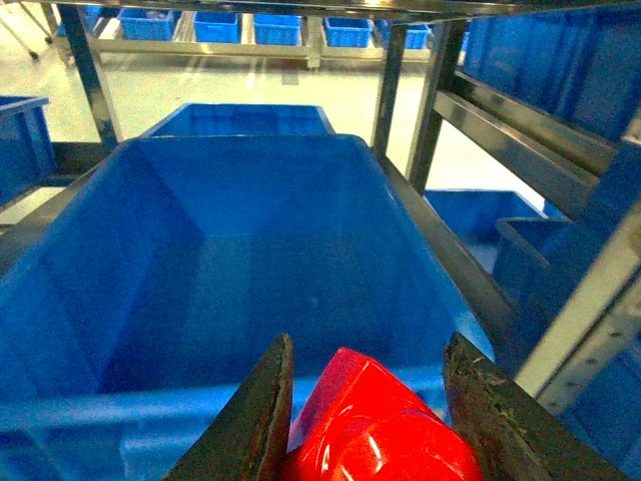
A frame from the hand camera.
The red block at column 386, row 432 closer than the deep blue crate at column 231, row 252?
yes
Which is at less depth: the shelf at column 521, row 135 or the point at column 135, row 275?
The point at column 135, row 275 is closer.
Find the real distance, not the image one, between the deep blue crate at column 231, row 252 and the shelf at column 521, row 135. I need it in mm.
Just about 473 millimeters.
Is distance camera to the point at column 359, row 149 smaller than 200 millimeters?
no
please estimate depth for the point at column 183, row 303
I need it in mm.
Maybe 512 millimeters.
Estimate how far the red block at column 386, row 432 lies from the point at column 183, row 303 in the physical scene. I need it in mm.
Around 485 millimeters.
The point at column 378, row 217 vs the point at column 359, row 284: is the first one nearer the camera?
yes
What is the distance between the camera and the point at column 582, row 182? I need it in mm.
That's 467 millimeters.
